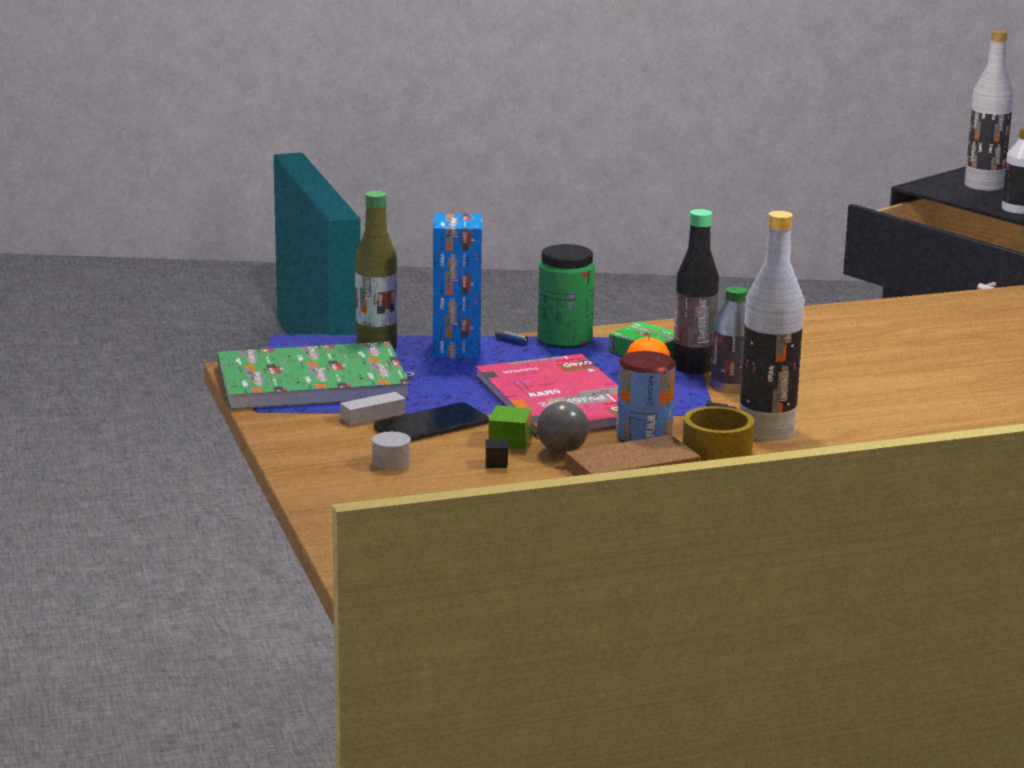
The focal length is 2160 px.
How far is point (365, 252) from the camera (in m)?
3.09
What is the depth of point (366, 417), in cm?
289.0
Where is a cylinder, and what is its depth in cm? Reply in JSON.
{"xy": [391, 450], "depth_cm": 273.6}
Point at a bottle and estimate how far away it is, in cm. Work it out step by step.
Location: (376, 277)
Opposite edges: (376, 191), (376, 341)
Span in pixels = 341 - 191 = 150 px
Physical span ≈ 22.1 cm
Depth = focal length × physical span / span in pixels = 2160 × 22.1 / 150 = 318.2 cm
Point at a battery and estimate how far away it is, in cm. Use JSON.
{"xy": [511, 337], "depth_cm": 318.1}
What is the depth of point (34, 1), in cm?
582.0
